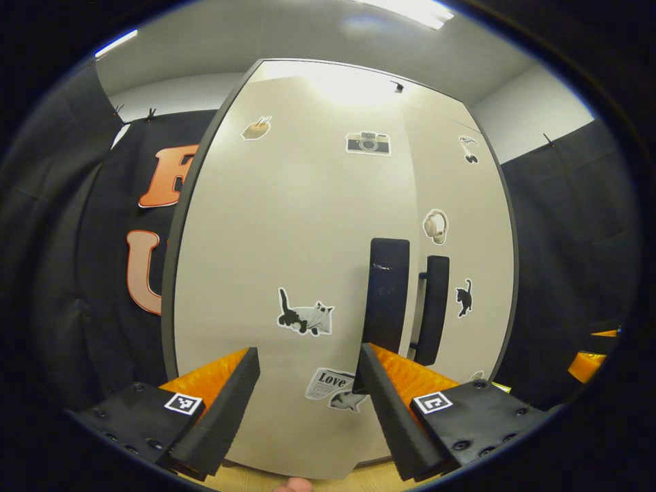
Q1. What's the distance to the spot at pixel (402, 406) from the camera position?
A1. about 7.0 cm

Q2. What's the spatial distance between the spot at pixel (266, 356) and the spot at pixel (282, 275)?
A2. about 10.6 cm

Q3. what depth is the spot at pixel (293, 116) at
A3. about 28.3 cm

